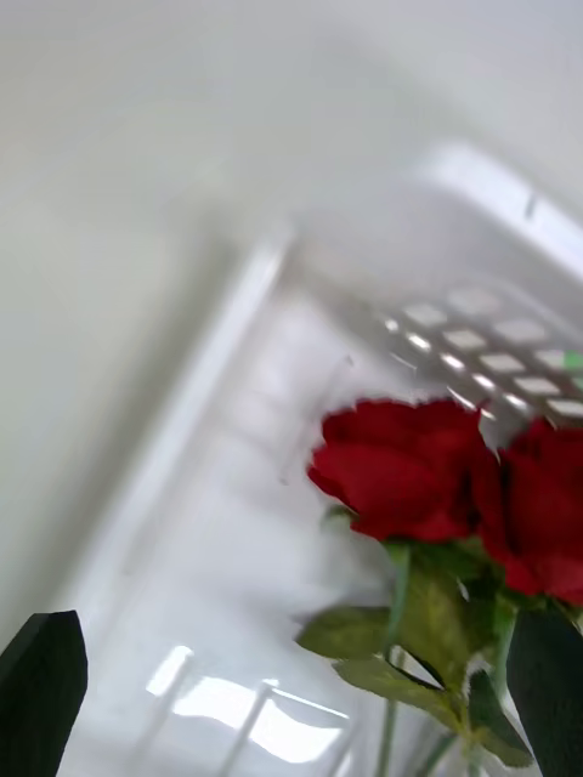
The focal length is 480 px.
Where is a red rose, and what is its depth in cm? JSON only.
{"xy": [428, 474], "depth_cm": 19.0}
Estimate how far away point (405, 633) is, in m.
0.243
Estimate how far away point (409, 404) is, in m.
0.210
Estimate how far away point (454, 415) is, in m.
0.201
